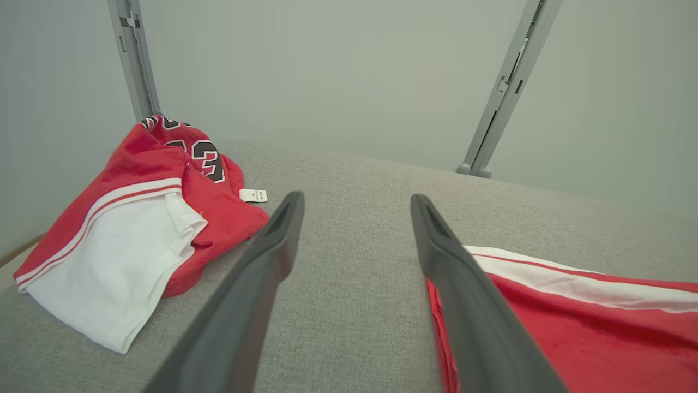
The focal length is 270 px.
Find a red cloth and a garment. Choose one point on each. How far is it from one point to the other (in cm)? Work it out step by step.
Red cloth: at (166, 152), depth: about 26.2 cm
Garment: at (158, 216), depth: about 23.5 cm
Gap across the image: about 6.3 cm
Depth gap = 26.2 - 23.5 = 2.7 cm
Straight-line distance = sqrt(gap across the image^2 + depth gap^2) = sqrt(6.3^2 + 2.7^2) = 6.9 cm
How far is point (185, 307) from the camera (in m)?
0.206
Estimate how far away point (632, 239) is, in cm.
35.8
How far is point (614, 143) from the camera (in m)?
0.723
